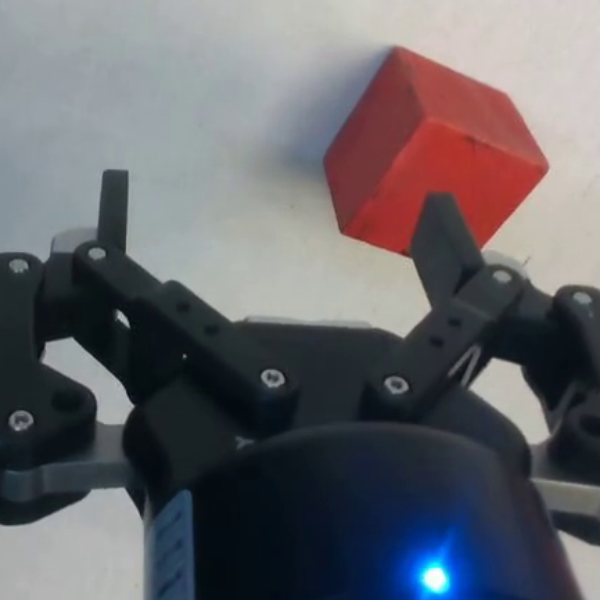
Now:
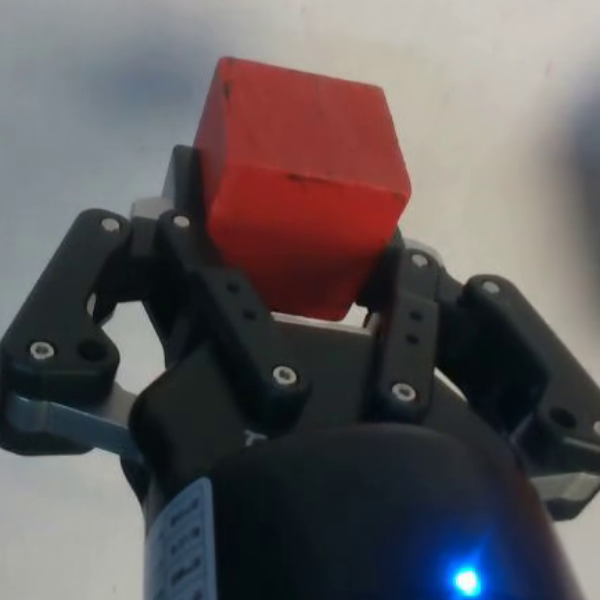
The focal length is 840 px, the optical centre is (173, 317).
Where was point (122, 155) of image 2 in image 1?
[274, 211]
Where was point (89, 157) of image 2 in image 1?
[242, 210]
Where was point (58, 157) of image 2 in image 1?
[214, 207]
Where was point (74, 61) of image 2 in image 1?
[252, 120]
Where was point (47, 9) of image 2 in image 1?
[240, 70]
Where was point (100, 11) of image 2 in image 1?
[288, 77]
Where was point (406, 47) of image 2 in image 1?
[564, 136]
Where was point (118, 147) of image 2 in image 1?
[272, 203]
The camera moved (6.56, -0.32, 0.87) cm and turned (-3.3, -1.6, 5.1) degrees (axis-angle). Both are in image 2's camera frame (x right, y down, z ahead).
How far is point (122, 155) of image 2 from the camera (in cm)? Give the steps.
In image 1: (274, 211)
Lens distortion: small
Without the rotation = (274, 211) rotated by (3.3, 1.6, -5.1) degrees = (287, 151)
Parallax in x = 287 - 122 = 165 px
Pixels from centre = 287 - 173 = 114 px
Depth = (focal length * move right - pixels from centre * move ahead) / parallax = (840 * 6.56 - 114 * 0.87) / 165 = (5510.4 - 99.18) / 165 = 5411.22 / 165 = 32.8 cm
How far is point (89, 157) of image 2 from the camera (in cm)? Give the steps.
In image 1: (242, 210)
Lens distortion: small
Without the rotation = (242, 210) rotated by (3.3, 1.6, -5.1) degrees = (254, 153)
Parallax in x = 254 - 89 = 165 px
Pixels from centre = 254 - 173 = 81 px
Depth = (focal length * move right - pixels from centre * move ahead) / parallax = (840 * 6.56 - 81 * 0.87) / 165 = (5510.4 - 70.47) / 165 = 5439.93 / 165 = 33.0 cm
